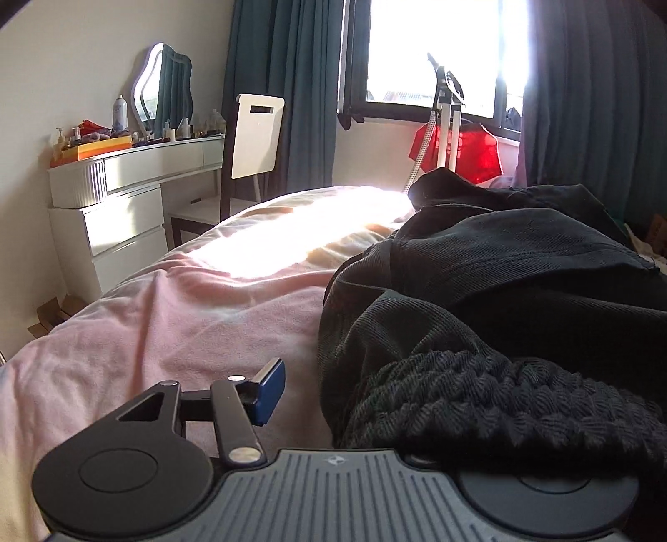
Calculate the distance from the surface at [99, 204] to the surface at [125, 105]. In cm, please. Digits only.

46.2

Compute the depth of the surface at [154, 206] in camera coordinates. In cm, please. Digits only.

101.9

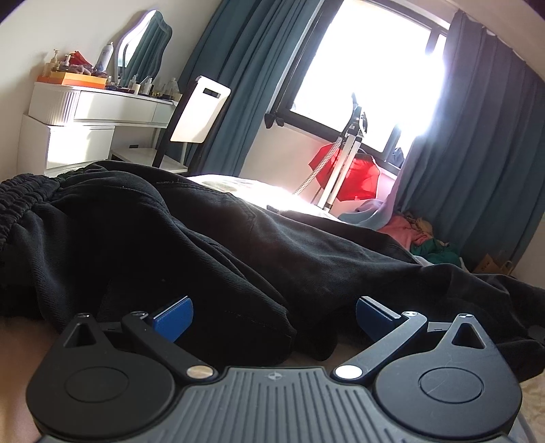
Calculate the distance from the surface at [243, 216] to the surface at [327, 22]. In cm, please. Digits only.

207.9

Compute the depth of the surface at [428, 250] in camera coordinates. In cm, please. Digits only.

125.6

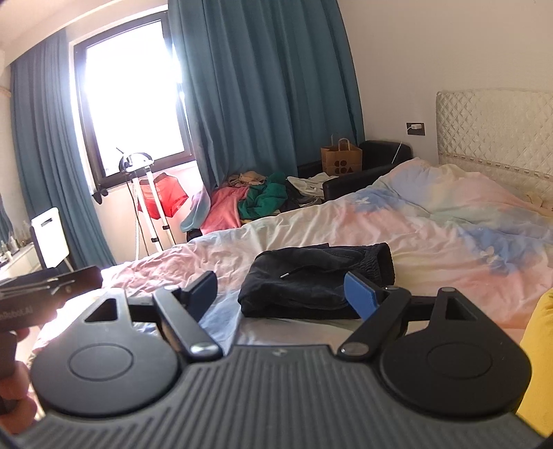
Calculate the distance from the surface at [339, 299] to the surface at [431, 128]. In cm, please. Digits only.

142.2

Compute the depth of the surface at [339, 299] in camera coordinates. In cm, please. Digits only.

49.9

